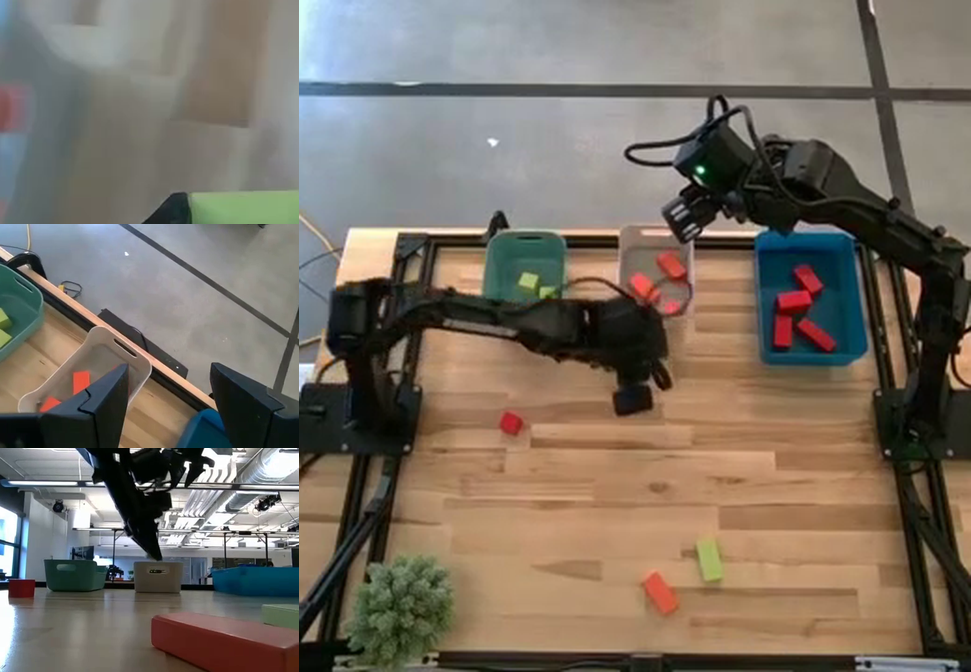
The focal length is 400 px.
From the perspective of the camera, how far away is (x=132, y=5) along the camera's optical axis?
8.60 inches

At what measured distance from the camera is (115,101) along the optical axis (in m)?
0.21

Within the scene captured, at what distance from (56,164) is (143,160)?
0.04 m

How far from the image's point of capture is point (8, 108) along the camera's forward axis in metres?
0.21

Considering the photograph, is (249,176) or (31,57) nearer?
(249,176)

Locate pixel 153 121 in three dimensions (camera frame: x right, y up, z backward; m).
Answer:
(0.002, -0.005, -0.199)

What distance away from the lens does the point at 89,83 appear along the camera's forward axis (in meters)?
0.21

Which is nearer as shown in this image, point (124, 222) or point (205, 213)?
point (205, 213)

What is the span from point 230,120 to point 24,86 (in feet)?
0.35

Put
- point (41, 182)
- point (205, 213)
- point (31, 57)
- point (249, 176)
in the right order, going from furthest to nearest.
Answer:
point (31, 57) > point (41, 182) > point (249, 176) > point (205, 213)

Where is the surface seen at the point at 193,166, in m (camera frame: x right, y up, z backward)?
(0.021, -0.026, -0.186)

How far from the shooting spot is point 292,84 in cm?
18.3

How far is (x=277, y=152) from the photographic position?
177 millimetres

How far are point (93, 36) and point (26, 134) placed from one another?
2.42 inches

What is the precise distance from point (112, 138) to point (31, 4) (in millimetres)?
89

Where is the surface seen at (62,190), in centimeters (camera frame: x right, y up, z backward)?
(-4.2, -3.9, -20.3)

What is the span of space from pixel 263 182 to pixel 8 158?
0.13m

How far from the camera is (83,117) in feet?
0.69

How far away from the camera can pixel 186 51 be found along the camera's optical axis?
0.666 ft

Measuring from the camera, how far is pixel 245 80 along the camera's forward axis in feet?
0.62

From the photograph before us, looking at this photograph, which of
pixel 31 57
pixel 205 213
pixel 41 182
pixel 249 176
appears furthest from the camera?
pixel 31 57

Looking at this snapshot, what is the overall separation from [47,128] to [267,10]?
12.4cm

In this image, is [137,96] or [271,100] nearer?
[271,100]
